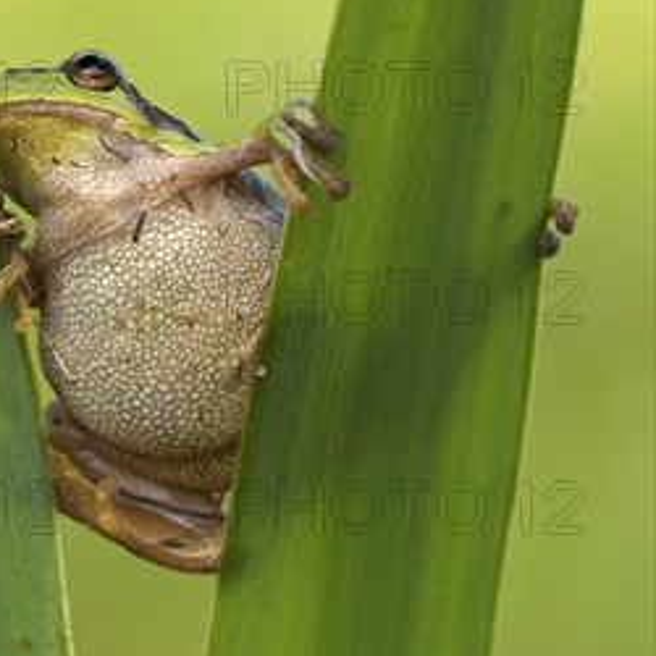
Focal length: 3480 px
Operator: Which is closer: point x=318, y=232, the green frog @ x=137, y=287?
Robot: Point x=318, y=232
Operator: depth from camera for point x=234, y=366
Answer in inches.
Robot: About 10.9 in
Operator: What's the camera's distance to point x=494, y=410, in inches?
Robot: About 8.9 in
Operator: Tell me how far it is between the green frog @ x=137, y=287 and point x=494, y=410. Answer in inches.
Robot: About 2.2 in
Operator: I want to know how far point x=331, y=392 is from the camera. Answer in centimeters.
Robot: About 22.8 cm
